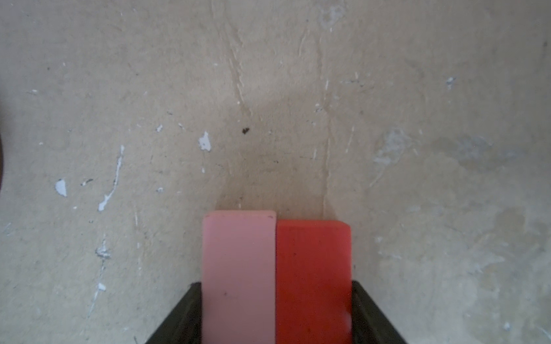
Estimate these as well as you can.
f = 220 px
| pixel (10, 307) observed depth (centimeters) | 10.2 |
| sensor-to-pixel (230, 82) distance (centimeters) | 10.7 |
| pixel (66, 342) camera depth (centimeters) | 10.2 |
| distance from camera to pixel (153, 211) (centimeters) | 10.4 |
